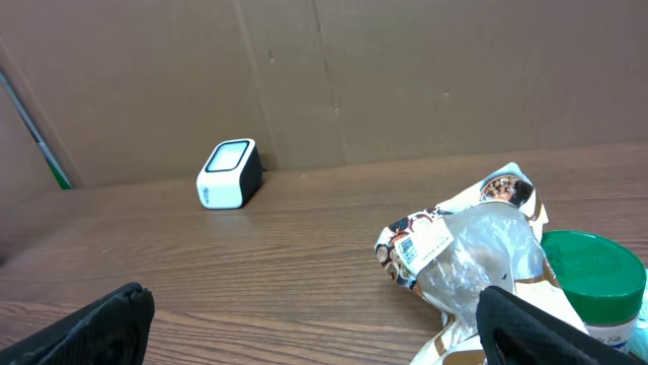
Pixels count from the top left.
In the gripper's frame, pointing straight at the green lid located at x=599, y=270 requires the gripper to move down.
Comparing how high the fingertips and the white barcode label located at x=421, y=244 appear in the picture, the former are lower.
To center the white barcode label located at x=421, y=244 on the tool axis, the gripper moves 8.4 cm to the right and 9.2 cm down.
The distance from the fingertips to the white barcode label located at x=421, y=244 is 20.1 cm.
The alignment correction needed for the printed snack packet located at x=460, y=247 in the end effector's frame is 10.6 cm to the right and 8.0 cm down.
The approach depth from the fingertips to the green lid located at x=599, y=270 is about 9.7 cm.
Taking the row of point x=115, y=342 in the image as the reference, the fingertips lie above it.
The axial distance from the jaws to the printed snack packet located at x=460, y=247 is 13.6 cm.
